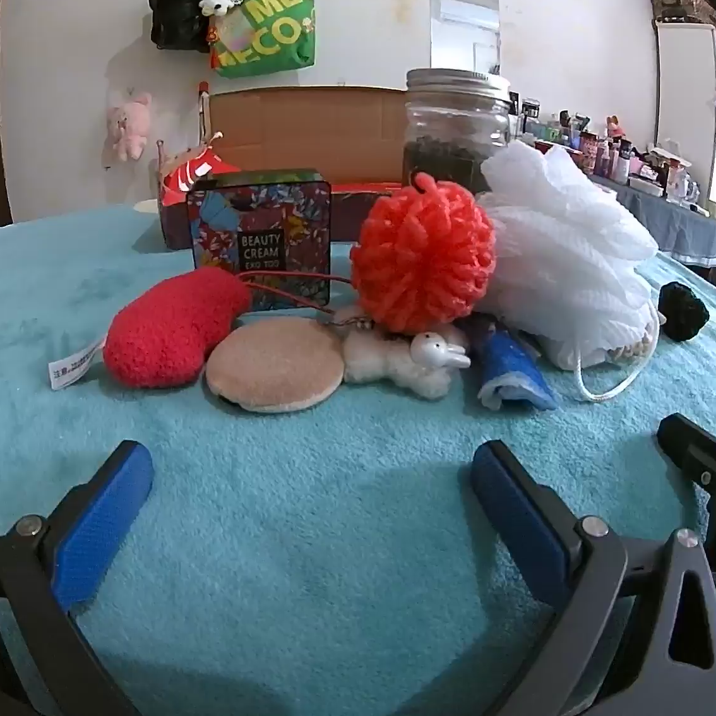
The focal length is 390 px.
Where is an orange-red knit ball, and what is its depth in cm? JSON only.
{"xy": [423, 258], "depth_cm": 12.5}
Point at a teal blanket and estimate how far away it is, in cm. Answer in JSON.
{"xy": [311, 563], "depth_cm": 8.5}
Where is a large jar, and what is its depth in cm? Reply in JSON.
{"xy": [459, 113], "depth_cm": 15.6}
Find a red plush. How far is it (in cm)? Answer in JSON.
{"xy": [160, 338], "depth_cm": 13.6}
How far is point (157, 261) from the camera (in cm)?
26.9
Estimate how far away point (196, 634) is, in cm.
6.6
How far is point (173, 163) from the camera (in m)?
0.299
